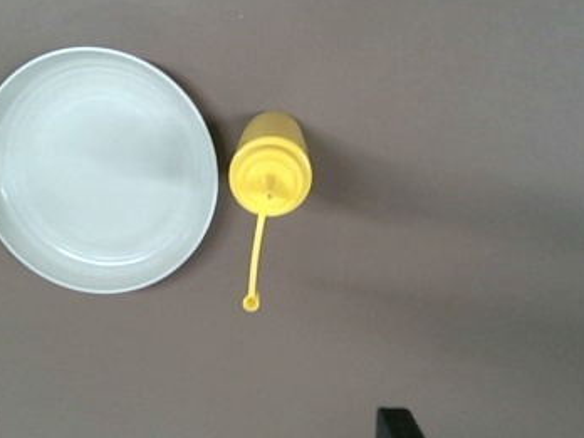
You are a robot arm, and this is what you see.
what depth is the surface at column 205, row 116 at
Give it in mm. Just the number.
505
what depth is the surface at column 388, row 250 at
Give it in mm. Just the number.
528
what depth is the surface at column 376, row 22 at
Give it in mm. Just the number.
479
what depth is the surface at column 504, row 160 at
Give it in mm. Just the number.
503
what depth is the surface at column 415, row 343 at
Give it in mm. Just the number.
548
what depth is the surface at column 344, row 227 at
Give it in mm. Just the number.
524
